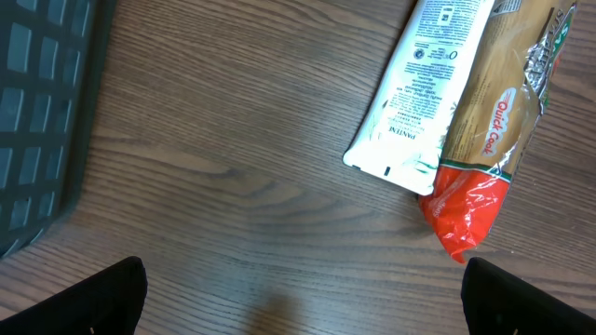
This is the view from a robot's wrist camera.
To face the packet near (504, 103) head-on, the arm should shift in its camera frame up.
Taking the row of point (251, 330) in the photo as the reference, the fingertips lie above it.
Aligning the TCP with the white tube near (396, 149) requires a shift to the right.
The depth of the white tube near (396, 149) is 24.3 centimetres.
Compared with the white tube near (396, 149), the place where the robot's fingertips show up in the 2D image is lower.
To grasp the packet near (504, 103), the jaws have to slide right.
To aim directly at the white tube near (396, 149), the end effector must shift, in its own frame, down.
